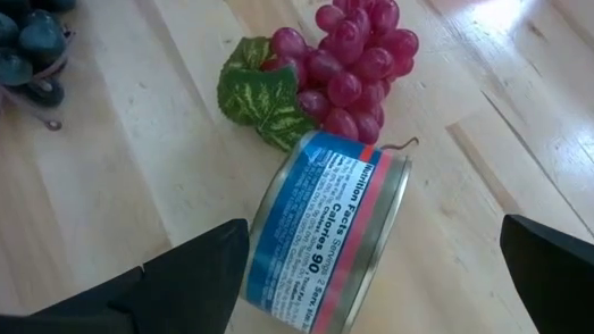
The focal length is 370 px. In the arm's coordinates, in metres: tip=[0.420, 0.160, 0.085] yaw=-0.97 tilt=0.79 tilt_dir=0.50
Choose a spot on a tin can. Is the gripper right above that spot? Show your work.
Tin can: at (326, 252)
Where the gripper would land: (377, 247)
Offset right in the picture ~ -0.017 m
Offset up in the picture ~ -0.002 m
Picture right, in the arm's axes = (cos(yaw), sin(yaw)) = (cos(-0.97), sin(-0.97)) = (0.565, -0.825)
Picture up, in the arm's axes = (-sin(yaw), cos(yaw)) = (0.825, 0.565)
Move = offset right * picture right + offset up * picture up = -0.017 * (0.565, -0.825) + (-0.002) * (0.825, 0.565) = (-0.011, 0.013) m
Goal = tip + move = (0.420, 0.160) + (-0.011, 0.013) = (0.409, 0.173) m
Length of the move = sqrt((-0.011)**2 + 0.013**2) = 0.017 m
Lined up (within 0.02 m)? 0.017 < 0.02, so yes
